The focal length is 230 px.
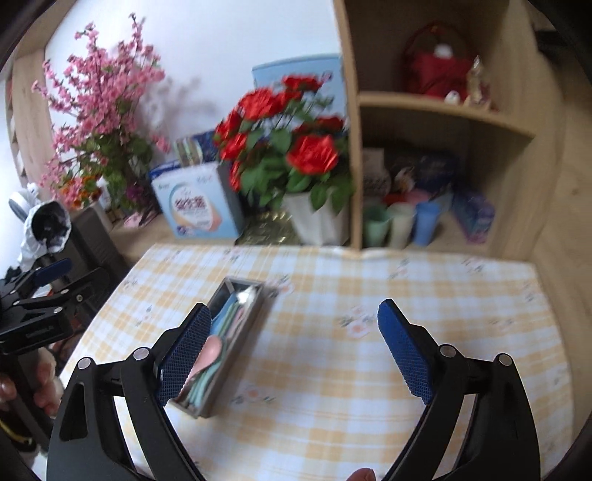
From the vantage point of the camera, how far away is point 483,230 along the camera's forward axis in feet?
1.565

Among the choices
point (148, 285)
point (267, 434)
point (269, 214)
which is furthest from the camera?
point (269, 214)

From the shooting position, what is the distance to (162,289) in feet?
1.710

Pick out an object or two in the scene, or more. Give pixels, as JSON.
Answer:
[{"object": "wooden shelf", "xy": [444, 110]}]

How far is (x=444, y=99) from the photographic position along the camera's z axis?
0.384 m

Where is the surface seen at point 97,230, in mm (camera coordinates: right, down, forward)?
(-745, -57, 639)

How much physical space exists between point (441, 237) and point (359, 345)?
429mm

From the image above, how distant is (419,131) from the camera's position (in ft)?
1.931

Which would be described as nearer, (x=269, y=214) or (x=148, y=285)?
(x=148, y=285)

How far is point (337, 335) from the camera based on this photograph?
0.371 meters

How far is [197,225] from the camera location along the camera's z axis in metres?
0.705

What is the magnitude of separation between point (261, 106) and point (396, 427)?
1.711ft

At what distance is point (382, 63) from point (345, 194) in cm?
49.3

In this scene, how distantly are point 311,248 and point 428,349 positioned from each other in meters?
0.490

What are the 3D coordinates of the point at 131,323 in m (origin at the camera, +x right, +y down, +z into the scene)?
(-0.393, 0.191, 0.434)

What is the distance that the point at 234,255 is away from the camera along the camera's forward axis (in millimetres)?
596

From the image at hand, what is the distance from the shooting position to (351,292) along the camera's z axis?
17.36 inches

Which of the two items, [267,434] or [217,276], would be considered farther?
[217,276]
